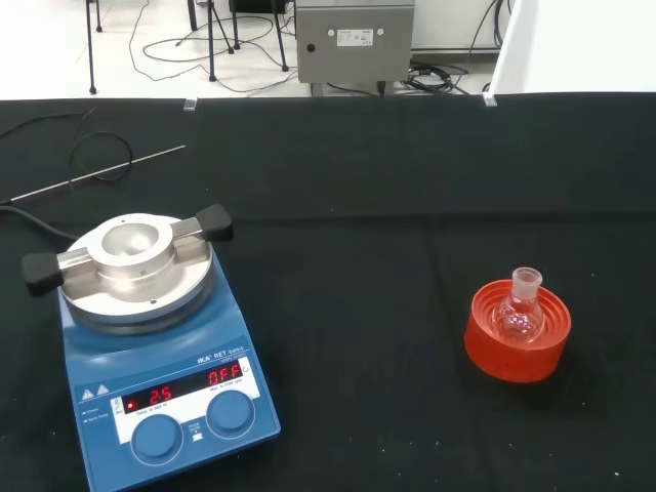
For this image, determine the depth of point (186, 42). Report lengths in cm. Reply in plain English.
Point (186, 42) appears at a camera distance of 291.8cm.
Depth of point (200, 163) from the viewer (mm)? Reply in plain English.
Seen from the camera, point (200, 163) lies at a depth of 898mm.
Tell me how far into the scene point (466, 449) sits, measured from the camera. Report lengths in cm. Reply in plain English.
Point (466, 449) lies at roughly 55.9cm from the camera.
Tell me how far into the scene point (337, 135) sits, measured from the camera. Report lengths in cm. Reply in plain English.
Along the camera's viewing axis, point (337, 135) is 96.1cm out.
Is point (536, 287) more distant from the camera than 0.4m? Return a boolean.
True
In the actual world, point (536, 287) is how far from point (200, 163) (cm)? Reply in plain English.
The actual distance between point (536, 287) and point (200, 163) is close to 51.3cm.
